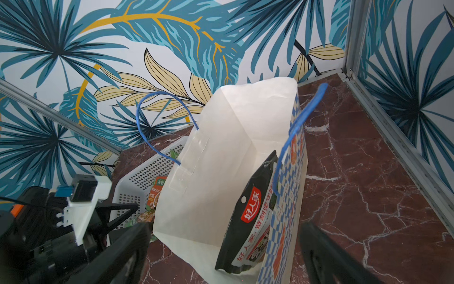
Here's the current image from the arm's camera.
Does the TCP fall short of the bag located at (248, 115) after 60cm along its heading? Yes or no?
no
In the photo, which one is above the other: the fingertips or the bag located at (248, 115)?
the bag located at (248, 115)
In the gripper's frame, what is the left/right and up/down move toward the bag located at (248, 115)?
right 5.8cm and down 3.6cm
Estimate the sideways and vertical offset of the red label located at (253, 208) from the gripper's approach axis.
right 4.2cm and down 10.0cm
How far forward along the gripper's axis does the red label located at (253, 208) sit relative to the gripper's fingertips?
10.4cm
